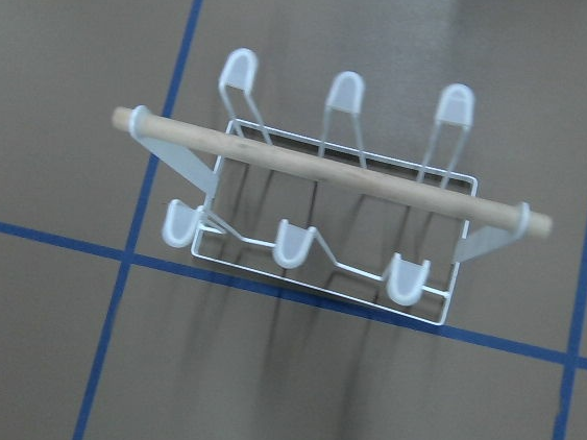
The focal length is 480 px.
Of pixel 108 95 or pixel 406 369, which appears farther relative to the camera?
pixel 108 95

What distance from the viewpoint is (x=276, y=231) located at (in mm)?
437

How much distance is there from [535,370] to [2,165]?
528mm

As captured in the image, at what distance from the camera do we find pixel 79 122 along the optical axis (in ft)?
1.578

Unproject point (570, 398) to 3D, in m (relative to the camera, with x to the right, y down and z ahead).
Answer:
(0.229, 0.147, 0.387)

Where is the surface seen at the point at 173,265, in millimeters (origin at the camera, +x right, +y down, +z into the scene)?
(-110, 42, 446)

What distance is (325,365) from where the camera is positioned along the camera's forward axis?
41.5 cm

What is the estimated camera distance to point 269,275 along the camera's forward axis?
431 millimetres

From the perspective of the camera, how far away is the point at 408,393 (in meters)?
0.403

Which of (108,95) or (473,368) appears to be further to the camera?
(108,95)

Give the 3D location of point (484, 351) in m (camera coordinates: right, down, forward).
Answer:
(0.161, 0.112, 0.401)

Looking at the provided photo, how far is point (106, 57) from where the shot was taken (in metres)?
0.488

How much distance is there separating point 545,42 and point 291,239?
13.02 inches

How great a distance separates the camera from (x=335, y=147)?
0.434 meters

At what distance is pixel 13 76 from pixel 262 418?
416 millimetres

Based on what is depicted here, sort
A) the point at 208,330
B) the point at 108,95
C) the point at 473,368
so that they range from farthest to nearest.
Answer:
the point at 108,95, the point at 208,330, the point at 473,368

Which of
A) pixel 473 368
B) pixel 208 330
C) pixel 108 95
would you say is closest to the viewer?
pixel 473 368

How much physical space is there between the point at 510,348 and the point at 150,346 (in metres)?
0.313

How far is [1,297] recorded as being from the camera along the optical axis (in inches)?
18.20

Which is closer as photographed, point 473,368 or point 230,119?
point 473,368

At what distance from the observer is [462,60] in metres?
0.443

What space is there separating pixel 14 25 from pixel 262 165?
0.394 m

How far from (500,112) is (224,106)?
0.255m
